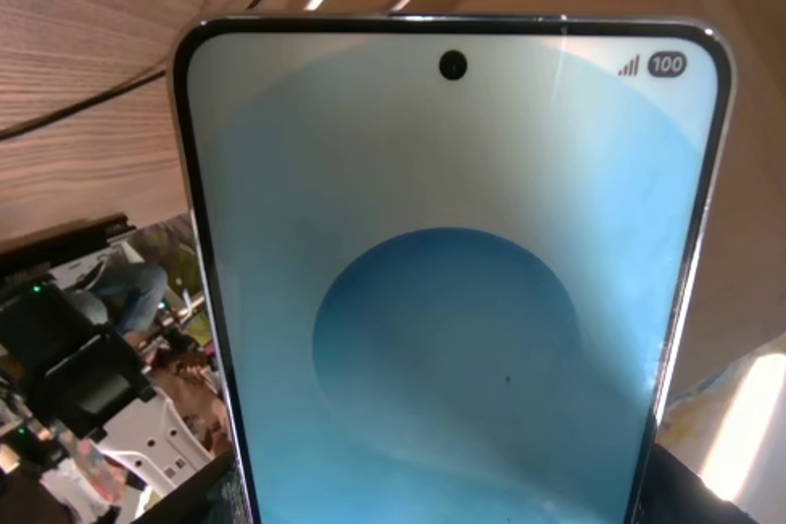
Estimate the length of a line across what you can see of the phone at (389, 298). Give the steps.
True size ≈ 7.0 cm
Endpoints: (208, 298), (686, 298)
Size in pixels = 686 - 208 = 478 px
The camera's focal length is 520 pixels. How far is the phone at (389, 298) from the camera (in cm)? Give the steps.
Distance = focal length * true size / size in pixels = 520 * 7.0 / 478 = 7.6 cm
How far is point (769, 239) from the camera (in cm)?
79.4
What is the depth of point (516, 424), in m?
0.086
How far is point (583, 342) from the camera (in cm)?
8.0
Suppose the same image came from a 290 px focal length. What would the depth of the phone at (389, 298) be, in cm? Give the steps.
Distance = focal length * true size / size in pixels = 290 * 7.0 / 478 = 4.2 cm
